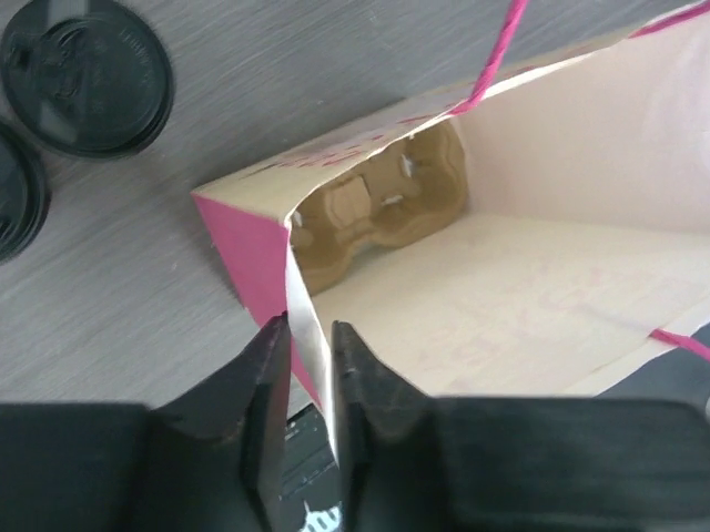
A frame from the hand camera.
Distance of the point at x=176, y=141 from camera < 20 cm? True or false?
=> False
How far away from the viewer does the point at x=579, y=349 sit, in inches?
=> 8.3 in
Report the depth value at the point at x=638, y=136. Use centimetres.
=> 25.9 cm
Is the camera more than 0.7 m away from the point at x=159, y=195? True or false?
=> False
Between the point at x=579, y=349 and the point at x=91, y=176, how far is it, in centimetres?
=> 33.5 cm
